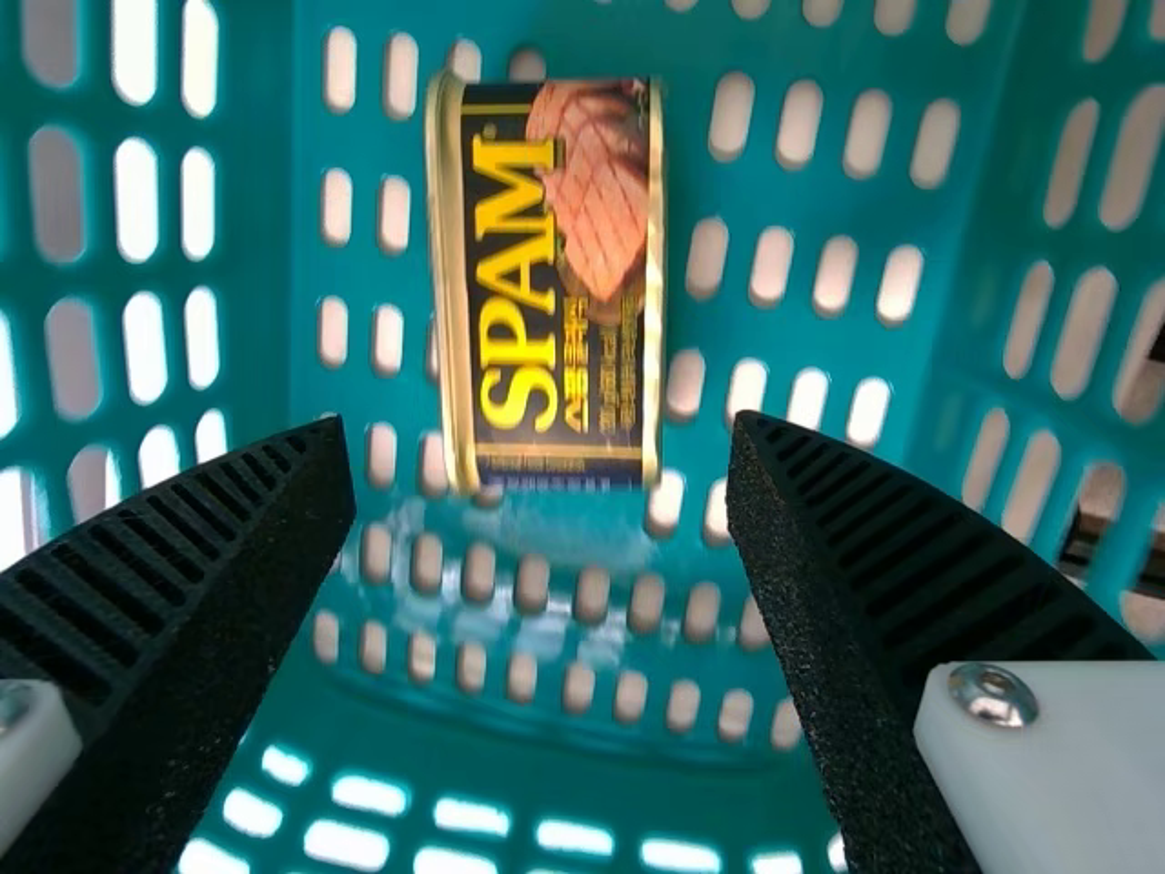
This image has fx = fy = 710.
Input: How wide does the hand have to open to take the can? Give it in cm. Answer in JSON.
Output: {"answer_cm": 5.0}
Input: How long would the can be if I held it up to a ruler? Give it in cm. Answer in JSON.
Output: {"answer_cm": 8.8}
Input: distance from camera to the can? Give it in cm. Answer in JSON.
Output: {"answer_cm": 15.4}
